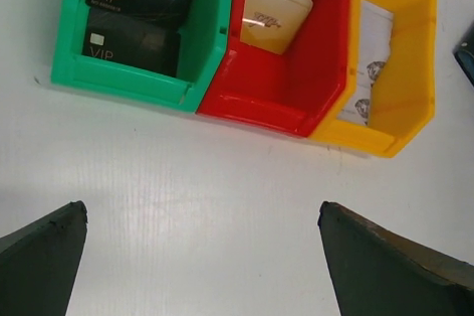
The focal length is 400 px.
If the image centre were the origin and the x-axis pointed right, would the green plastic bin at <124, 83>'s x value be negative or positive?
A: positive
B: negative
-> B
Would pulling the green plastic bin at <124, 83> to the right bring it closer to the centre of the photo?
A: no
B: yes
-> B
